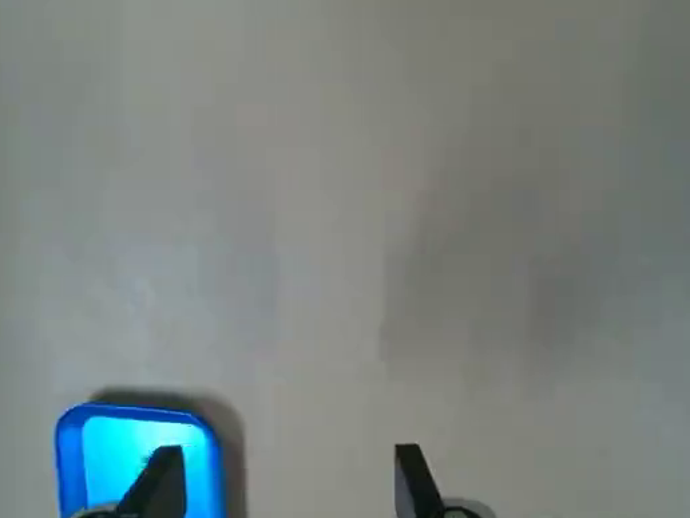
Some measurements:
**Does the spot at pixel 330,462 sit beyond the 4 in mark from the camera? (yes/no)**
yes

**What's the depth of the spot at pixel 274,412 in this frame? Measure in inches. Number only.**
9.7

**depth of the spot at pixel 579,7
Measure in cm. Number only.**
20.6

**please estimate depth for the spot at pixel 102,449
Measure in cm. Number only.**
25.4

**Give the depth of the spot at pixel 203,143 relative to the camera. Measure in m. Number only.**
0.236

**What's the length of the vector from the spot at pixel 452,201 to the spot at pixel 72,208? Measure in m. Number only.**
0.182

